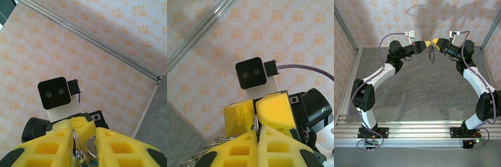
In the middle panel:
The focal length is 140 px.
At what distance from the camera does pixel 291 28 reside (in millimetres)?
613

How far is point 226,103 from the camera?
680mm

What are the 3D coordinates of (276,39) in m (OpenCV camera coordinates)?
(0.120, -0.205, 0.626)

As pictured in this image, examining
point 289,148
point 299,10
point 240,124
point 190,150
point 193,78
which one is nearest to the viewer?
point 289,148

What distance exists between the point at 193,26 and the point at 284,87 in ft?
1.61

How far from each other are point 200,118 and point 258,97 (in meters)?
0.58

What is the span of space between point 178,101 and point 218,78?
24.1 centimetres

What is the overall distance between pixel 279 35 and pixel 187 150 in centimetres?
62.0

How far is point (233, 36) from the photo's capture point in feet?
2.11

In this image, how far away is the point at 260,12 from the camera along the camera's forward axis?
0.62 meters

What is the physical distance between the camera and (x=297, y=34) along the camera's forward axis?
2.011ft

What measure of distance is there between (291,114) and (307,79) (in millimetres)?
564

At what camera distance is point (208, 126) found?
0.70 metres

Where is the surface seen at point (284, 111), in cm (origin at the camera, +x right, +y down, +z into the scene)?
(2.9, 2.3, 11.5)

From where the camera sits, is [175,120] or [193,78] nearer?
[175,120]

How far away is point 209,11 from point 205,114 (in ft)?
1.59

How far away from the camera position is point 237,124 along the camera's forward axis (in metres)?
0.11

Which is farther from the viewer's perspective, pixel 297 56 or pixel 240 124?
pixel 297 56

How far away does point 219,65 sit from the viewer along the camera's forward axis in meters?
0.66

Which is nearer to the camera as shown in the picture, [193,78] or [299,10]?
[299,10]

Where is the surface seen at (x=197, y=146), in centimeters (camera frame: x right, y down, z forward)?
(-22.8, 27.2, 59.9)

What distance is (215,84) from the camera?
0.68 meters

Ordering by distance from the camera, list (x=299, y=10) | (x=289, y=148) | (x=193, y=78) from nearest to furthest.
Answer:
(x=289, y=148) < (x=299, y=10) < (x=193, y=78)
